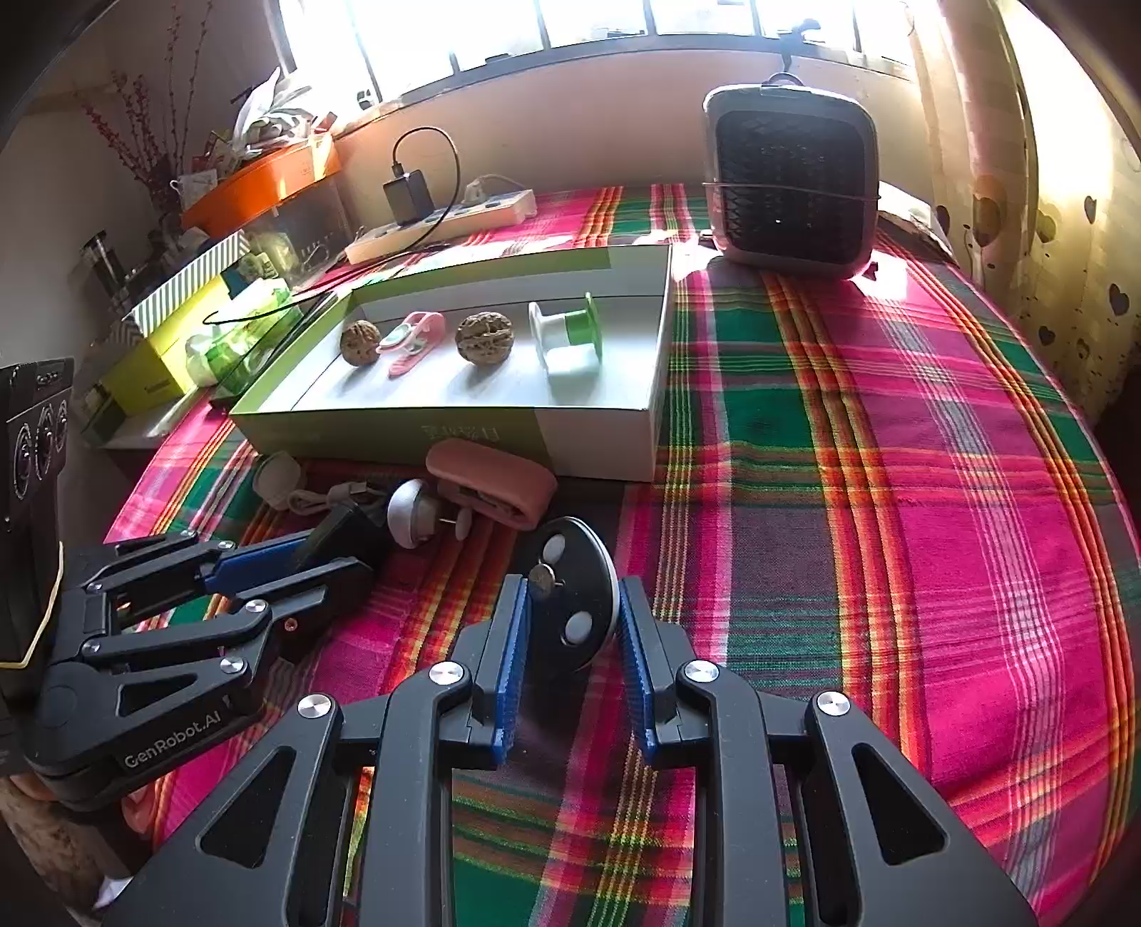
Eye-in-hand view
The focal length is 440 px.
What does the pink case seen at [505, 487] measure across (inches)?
1.0 in.
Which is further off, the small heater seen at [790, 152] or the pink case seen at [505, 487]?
The small heater.
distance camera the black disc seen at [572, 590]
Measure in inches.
4.6 in.
